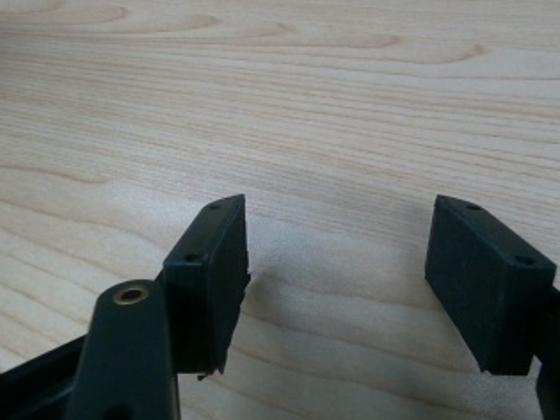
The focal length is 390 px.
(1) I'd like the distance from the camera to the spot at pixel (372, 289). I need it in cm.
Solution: 10.7cm
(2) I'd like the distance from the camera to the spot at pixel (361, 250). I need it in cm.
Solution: 11.3cm
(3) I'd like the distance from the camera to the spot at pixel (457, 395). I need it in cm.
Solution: 9.0cm
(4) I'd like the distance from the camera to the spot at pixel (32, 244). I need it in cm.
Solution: 13.1cm
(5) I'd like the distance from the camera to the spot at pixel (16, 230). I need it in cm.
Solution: 13.5cm
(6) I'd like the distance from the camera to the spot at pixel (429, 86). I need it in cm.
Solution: 14.3cm
